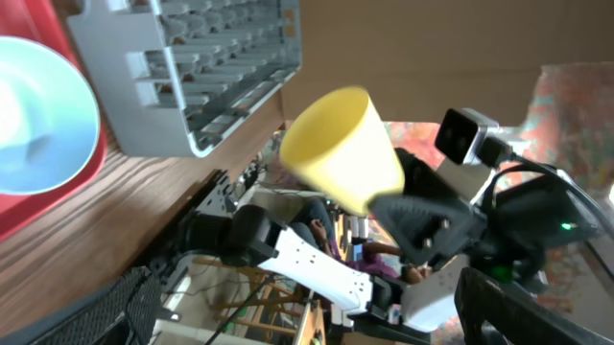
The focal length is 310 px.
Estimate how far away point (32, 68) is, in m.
0.265
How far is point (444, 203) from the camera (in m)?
0.234
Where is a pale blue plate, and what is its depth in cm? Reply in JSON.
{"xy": [50, 118], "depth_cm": 29.0}
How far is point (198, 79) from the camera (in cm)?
47.3
